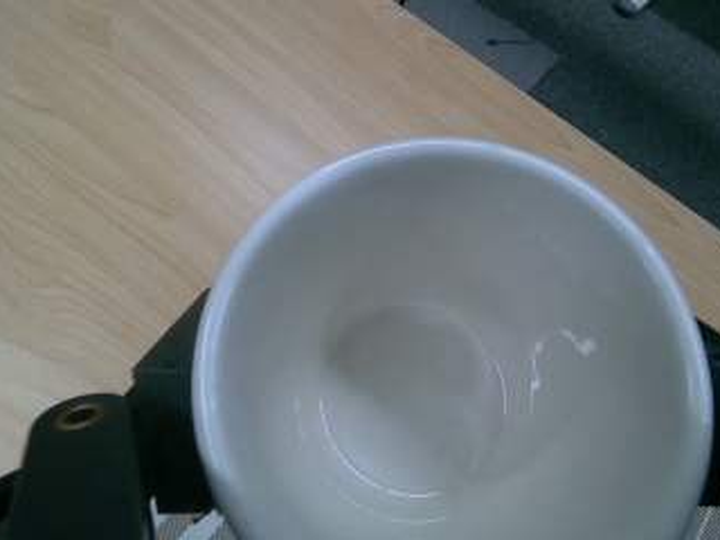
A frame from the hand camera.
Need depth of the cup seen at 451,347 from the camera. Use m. approximately 0.099 m
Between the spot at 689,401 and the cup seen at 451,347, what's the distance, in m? approximately 0.043 m
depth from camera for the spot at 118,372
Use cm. approximately 26.9 cm
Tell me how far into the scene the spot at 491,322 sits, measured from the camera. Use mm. approximately 96 mm
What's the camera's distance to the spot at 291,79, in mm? approximately 351 mm
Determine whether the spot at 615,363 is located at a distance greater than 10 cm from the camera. no
